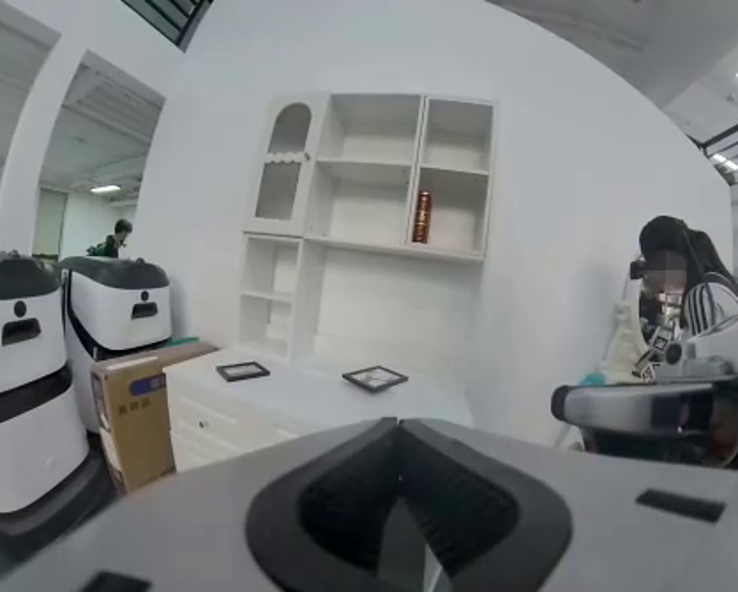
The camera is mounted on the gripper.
### depth of the point at (253, 423)
0.716 metres

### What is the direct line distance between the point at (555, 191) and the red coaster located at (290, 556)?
No red coaster in view, so I can't say.

### Where in the image do you see a white shelf, and how far from the camera (in meters)?
(368, 182), 1.212 metres

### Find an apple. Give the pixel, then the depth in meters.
I don't see an apple.

